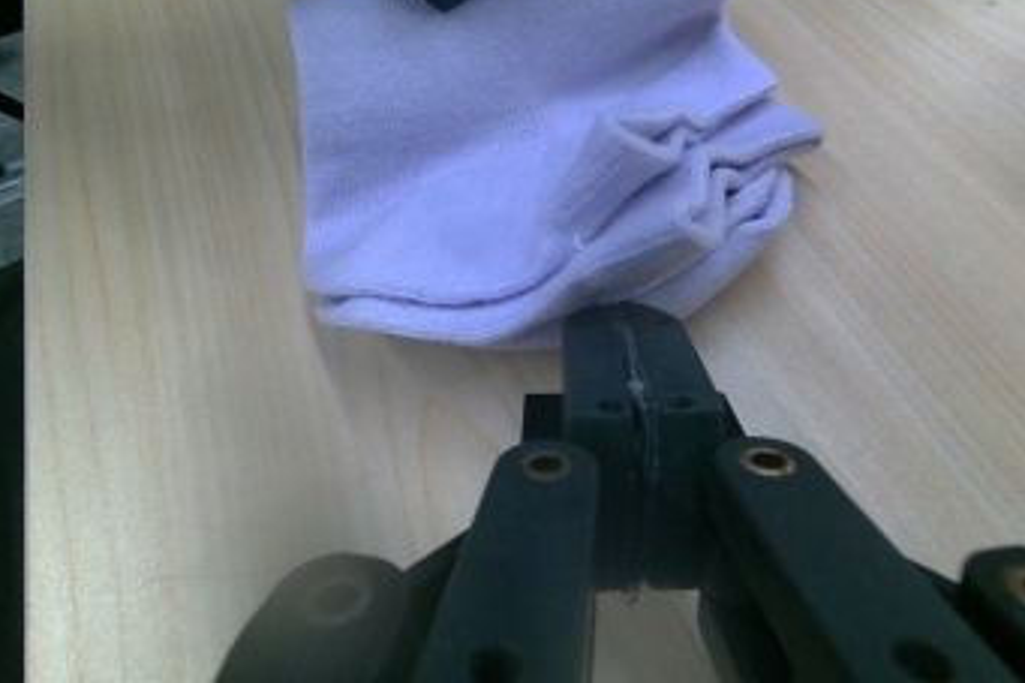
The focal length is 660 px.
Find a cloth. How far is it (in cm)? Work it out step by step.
Location: (551, 136)
Opposite edges: (305, 165), (818, 139)
Span in pixels = √((818 - 305)² + (165 - 139)²) = 514 px
Real span ≈ 8.7 cm
Distance = focal length · real span / span in pixels = 660 · 8.7 / 514 = 11.2 cm
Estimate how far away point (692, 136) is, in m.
0.101
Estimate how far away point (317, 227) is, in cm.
11.1
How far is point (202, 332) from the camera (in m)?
0.131
